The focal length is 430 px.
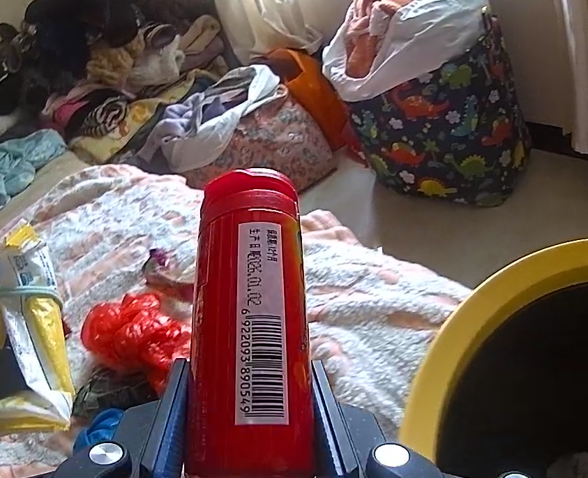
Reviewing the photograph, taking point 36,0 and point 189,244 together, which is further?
point 36,0

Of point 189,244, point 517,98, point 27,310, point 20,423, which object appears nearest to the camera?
point 20,423

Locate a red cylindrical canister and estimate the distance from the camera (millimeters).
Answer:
[249,326], 103 millimeters

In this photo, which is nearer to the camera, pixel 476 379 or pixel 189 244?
pixel 476 379

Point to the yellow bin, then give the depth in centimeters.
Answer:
(460,339), 21.6 centimeters

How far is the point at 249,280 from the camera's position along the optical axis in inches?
4.35

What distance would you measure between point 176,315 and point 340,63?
0.954 metres

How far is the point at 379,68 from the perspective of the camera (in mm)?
979

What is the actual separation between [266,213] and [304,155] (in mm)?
1407

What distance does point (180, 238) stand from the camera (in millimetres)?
438

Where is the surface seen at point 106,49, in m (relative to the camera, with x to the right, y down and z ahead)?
(-0.736, -0.783, 1.497)

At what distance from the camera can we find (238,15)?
1.640 m

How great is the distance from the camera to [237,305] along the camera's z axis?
0.107m

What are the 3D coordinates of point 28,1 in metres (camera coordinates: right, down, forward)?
(-1.444, -1.391, 1.808)

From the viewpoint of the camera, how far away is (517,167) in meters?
1.120

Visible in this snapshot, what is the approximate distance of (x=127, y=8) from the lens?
149.4cm

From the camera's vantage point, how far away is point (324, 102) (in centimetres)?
159.5

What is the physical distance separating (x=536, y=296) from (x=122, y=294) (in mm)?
364

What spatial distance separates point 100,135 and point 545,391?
1.697m
